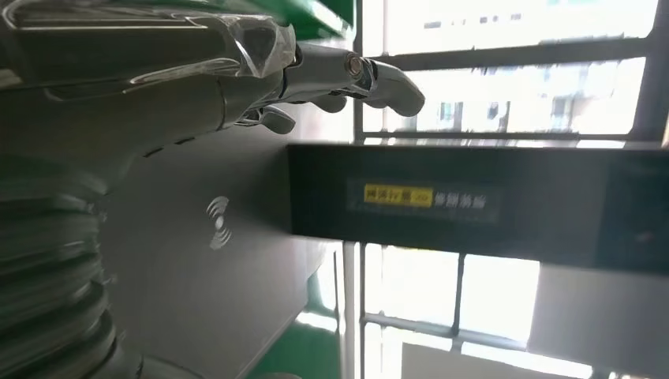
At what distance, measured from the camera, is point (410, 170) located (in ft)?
1.508

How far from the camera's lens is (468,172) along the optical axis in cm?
43.3

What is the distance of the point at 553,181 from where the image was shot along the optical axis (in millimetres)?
401

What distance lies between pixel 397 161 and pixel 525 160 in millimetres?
154

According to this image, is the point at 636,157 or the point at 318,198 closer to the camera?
the point at 636,157

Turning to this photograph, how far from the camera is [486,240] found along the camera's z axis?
0.444 meters

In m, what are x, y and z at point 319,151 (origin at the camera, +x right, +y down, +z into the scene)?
(-0.022, -0.059, 0.504)

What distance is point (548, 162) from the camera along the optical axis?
1.306 ft

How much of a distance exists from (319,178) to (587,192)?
33.8cm

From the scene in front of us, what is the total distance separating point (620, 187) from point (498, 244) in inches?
5.71

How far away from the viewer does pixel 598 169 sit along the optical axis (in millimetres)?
383

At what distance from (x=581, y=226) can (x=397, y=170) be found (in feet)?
0.750

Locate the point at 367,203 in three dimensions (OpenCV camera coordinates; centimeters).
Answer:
(4.7, 1.6, 49.3)

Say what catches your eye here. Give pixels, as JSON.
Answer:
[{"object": "platform", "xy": [196, 277]}]

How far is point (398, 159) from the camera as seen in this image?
46.3 centimetres

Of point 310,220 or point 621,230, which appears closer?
point 621,230

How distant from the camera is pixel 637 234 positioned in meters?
0.386

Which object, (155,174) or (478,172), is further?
(478,172)
